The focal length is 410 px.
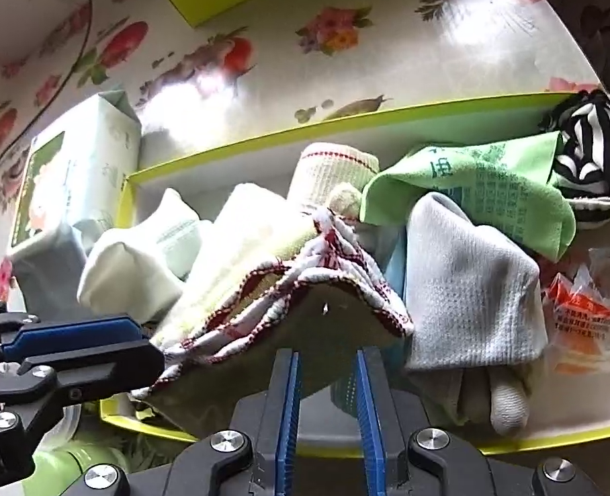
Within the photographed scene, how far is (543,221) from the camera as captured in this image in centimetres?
14.5

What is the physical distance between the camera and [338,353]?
14.9 cm

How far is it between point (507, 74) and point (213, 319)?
0.21 meters

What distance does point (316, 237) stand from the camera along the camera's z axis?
14.2 cm

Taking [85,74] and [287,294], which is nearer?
[287,294]

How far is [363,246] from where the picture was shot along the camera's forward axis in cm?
16.9

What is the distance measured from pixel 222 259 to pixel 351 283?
80 millimetres

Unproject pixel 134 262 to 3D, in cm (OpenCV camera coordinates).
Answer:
(-8.3, 0.7, 19.0)

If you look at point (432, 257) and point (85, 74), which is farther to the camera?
point (85, 74)

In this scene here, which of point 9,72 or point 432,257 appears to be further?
point 9,72

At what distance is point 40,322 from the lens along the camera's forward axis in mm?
142

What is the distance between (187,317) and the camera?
0.17 meters

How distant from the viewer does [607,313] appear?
0.435ft

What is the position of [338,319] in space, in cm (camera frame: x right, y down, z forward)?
(1.2, 2.5, 14.2)

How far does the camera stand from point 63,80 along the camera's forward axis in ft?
1.36

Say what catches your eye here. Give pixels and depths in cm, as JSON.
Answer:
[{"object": "flowered counter", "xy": [391, 18], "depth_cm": 25.5}]

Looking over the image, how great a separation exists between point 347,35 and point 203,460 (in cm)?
27.5

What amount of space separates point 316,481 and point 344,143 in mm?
175
